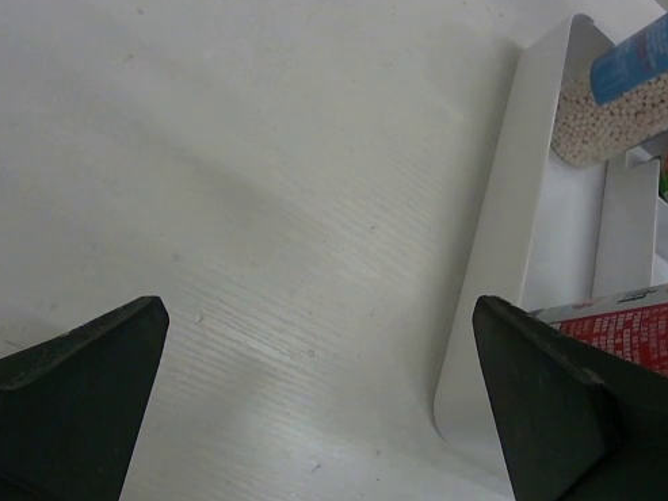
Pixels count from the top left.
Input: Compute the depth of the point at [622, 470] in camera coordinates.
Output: ~0.073 metres
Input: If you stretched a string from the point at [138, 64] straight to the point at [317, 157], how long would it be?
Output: ~0.087 metres
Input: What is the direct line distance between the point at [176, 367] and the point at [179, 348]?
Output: ~0.007 metres
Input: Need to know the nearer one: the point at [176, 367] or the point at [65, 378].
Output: The point at [65, 378]
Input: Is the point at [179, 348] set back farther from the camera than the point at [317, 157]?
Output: No
